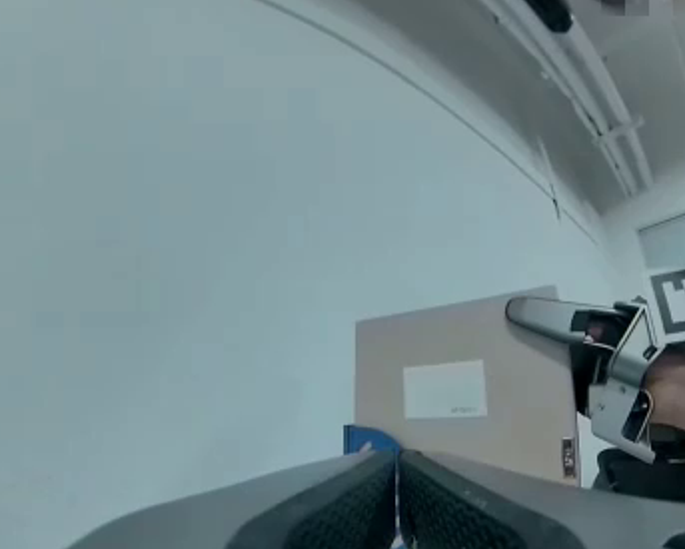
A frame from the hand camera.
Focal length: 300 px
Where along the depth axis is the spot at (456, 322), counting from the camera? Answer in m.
Depth: 0.285 m.
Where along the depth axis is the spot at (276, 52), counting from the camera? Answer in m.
Depth: 0.702 m.
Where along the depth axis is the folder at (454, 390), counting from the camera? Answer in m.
Depth: 0.261 m.
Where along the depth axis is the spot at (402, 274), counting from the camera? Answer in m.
Depth: 0.681 m.
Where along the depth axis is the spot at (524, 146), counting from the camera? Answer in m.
Depth: 1.528 m.
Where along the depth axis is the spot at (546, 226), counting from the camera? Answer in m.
Depth: 1.271 m.
